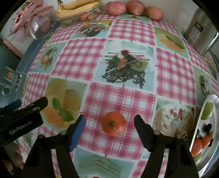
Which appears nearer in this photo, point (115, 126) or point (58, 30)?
point (115, 126)

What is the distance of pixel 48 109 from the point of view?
0.156 meters

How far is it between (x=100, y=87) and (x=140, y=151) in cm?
14.0

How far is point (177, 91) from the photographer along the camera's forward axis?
131 millimetres

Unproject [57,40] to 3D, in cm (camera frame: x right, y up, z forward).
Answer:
(-18.8, 19.6, 21.5)

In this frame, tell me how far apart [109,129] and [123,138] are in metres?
0.042

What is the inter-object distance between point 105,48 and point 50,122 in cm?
21.0

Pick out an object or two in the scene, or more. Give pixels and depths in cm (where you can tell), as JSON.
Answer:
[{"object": "steel thermos", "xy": [201, 30]}, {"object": "steel bowl", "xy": [205, 104]}, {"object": "checked tablecloth", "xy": [117, 95], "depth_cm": 14.5}, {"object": "orange tangerine", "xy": [113, 123], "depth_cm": 10.5}]

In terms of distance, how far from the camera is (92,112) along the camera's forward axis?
0.143 m

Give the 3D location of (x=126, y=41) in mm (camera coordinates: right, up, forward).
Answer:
(42, 126, 171)

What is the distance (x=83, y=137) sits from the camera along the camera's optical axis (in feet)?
0.437

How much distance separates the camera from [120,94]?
0.145m

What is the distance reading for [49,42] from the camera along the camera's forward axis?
22.4 centimetres

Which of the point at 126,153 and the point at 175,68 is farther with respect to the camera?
the point at 175,68

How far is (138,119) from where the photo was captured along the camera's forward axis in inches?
3.66

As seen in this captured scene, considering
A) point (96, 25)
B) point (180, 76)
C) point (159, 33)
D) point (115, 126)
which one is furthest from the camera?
point (96, 25)

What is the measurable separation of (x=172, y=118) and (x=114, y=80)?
13.5 cm

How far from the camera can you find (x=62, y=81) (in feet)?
0.549
